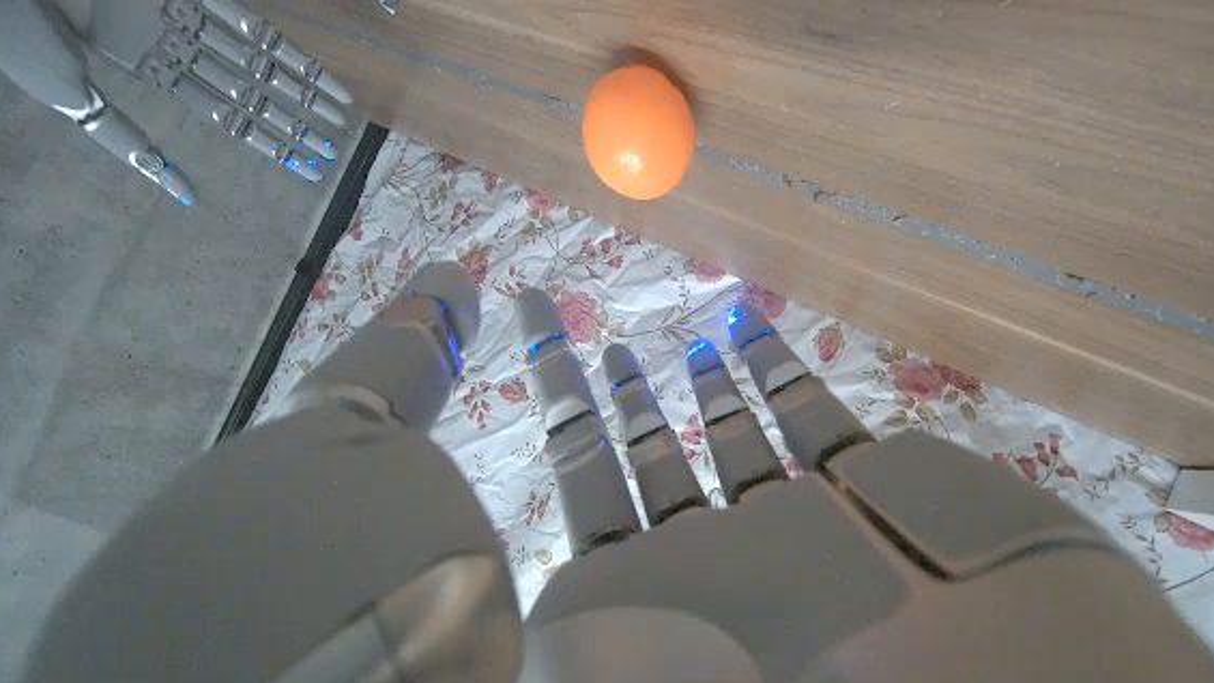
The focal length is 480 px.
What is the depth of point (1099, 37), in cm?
17.4
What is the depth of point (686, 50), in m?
0.285
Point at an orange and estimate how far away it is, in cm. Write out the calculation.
Position in the image: (634, 121)
Opposite edges: (583, 132), (695, 132)
Size in the image = 695 - 583 = 112 px
Actual size ≈ 7.2 cm
Distance = focal length × actual size / size in the image = 480 × 7.2 / 112 = 30.9 cm
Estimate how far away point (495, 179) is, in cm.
76.0
